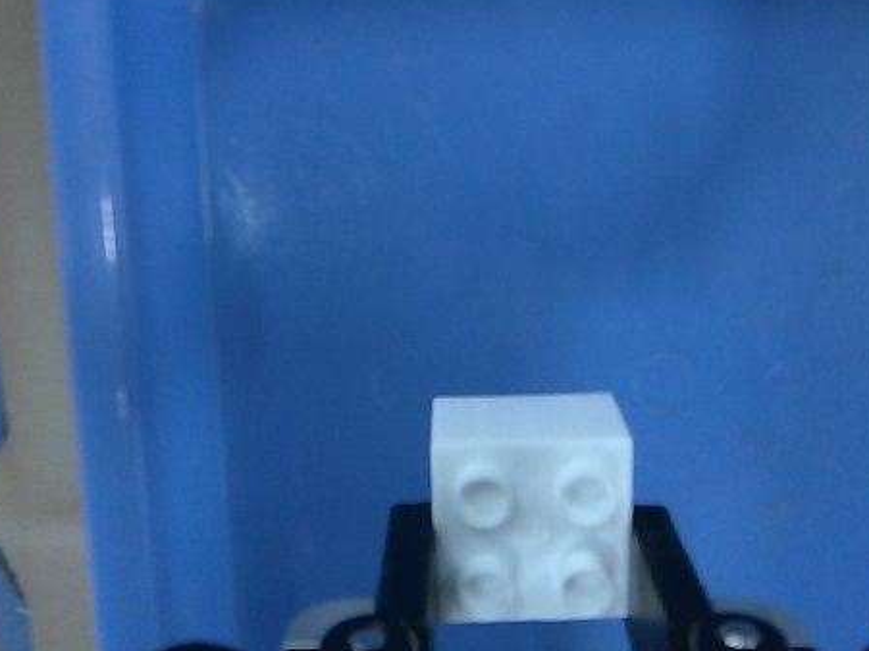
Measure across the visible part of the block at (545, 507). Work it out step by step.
Physical size ≈ 3.1 cm
Opposite edges: (432, 510), (630, 505)
Size in the image = sqrt((630 - 432)^2 + (510 - 505)^2) = 198 px
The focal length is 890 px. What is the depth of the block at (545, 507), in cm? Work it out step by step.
Depth = focal length * physical size / size in the image = 890 * 3.1 / 198 = 13.9 cm
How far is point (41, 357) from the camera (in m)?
0.215
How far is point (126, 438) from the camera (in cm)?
21.8
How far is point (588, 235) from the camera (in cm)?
21.2
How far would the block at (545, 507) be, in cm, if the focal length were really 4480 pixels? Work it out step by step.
Depth = focal length * physical size / size in the image = 4480 * 3.1 / 198 = 70.1 cm
